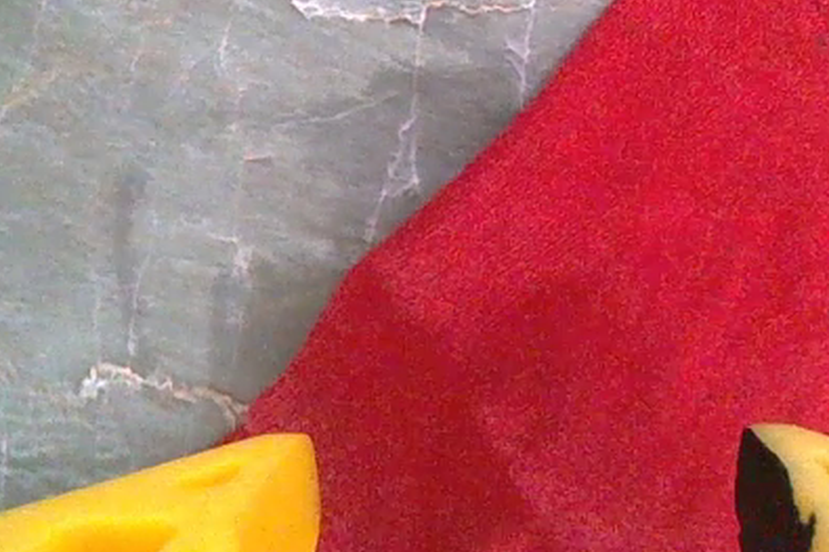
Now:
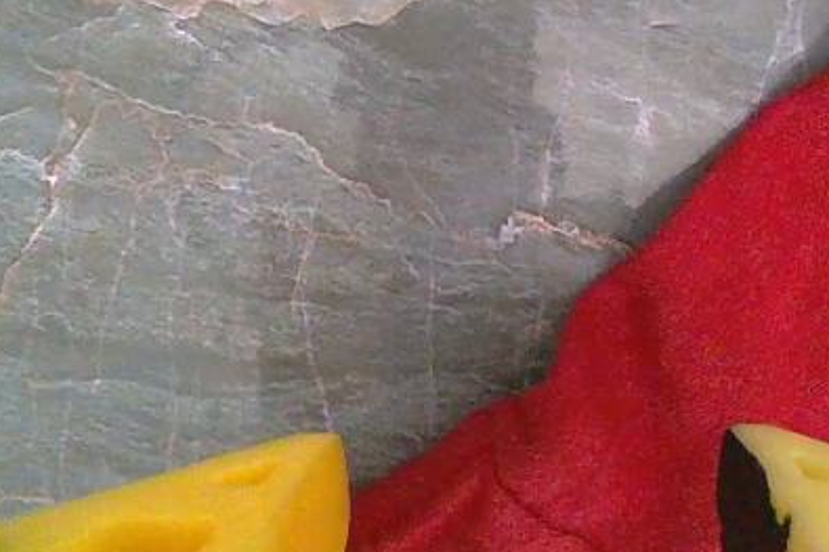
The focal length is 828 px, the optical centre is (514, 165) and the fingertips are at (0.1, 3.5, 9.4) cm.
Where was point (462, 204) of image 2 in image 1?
[38, 356]
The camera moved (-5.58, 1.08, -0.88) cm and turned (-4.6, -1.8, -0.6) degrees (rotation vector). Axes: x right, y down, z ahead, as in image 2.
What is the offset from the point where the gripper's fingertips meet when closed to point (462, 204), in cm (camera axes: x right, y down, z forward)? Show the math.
Same point in image 1: (38, 356)
Lens distortion: small
Without the rotation = (38, 356) rotated by (4.6, 1.8, 0.6) degrees = (77, 280)
Parallax in x = 77 - 462 = -385 px
Pixels from centre = 77 - 514 = -437 px
Depth = (focal length * move right - pixels from centre * move ahead) / parallax = (828 * (-5.58) - (-437) * (-0.88)) / (-385) = (-4620.24 - 384.56) / (-385) = -5004.8 / (-385) = 13.0 cm
Right of the camera = (x - centre x) * depth / focal length = (462 - 514) * 13.0 / 828 = -0.8 cm
Down from the camera = (y - centre y) * depth / focal length = (204 - 165) * 13.0 / 828 = 0.6 cm
Offset = (right, down, depth) - fingertips = (-0.8, 0.6, 13.0) - (0.1, 3.5, 9.4) = (-0.9, -2.9, 3.6) cm
Between the fingers? no
